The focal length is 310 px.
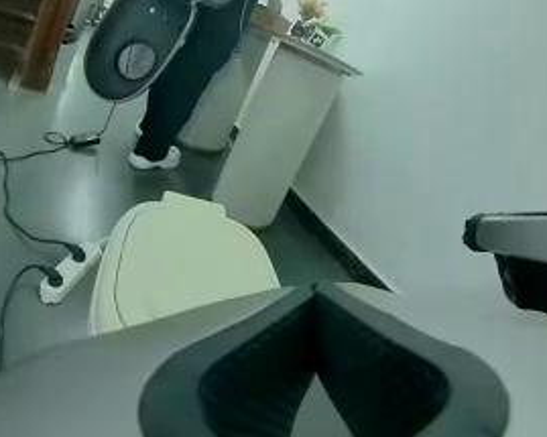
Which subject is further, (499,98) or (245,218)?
(245,218)

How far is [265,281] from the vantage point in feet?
1.444

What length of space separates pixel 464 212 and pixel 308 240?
2.366 feet

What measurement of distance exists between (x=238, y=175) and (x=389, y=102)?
718 mm

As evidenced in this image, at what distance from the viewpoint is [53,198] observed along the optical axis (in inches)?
37.44

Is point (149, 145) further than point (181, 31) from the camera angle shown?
Yes

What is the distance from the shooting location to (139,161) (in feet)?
4.371

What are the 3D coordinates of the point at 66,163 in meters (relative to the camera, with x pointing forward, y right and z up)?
(1.119, -0.823, 0.172)

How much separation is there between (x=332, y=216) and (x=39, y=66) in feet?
5.725

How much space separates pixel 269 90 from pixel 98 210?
74.7 cm

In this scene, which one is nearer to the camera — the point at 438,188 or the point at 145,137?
the point at 438,188

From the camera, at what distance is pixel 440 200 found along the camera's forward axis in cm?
103.1

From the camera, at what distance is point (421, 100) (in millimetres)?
1069

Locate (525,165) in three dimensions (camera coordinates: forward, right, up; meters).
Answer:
(0.782, 0.795, 0.122)

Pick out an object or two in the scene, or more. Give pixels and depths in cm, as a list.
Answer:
- bin (181, 255): 41.3 cm

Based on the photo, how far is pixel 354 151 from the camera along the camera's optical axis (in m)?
1.348

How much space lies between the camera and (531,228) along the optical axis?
0.160 meters

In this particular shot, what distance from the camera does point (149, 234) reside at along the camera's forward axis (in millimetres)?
415
